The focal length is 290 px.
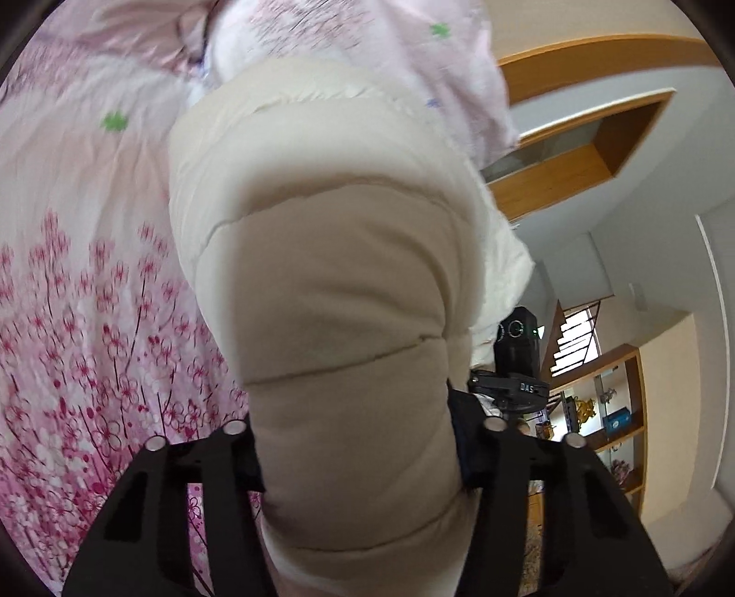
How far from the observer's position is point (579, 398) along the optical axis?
5.388ft

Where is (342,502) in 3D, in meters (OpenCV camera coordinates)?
(-0.007, 0.055, 0.062)

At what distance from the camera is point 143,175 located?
126 millimetres

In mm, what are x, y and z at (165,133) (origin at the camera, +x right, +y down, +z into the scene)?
(-152, -124, 146)

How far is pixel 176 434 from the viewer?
101 mm

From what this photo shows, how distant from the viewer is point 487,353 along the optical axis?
292mm

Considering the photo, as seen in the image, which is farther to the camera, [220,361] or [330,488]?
[220,361]

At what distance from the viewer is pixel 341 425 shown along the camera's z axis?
0.229 feet

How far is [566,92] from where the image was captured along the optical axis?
0.464m

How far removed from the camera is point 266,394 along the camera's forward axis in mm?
75

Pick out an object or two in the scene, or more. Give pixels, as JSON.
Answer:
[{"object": "window", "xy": [575, 341]}, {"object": "blurred floral bedding", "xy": [90, 299]}, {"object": "wooden shelf", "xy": [635, 390]}]

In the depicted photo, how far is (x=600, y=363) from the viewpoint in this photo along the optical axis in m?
1.515

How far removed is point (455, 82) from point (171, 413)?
0.401 metres

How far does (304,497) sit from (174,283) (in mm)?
131

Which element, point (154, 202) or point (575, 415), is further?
point (575, 415)

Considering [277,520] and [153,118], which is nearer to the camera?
[277,520]

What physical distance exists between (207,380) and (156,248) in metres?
0.080

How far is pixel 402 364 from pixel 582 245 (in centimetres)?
419.3
